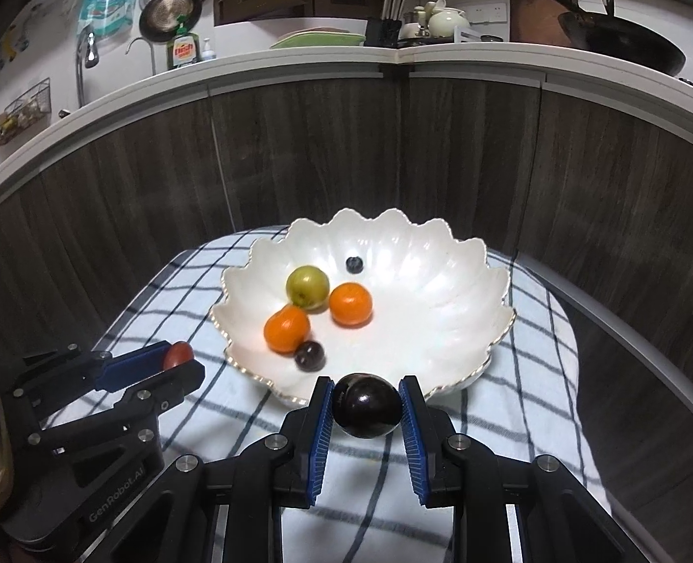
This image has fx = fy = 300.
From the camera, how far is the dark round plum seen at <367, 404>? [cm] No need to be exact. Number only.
10
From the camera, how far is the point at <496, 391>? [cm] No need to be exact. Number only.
23
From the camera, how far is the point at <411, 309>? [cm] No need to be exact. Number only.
33
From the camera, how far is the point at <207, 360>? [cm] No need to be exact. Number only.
29
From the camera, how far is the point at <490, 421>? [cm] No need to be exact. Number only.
21
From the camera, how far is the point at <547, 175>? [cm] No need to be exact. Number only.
40
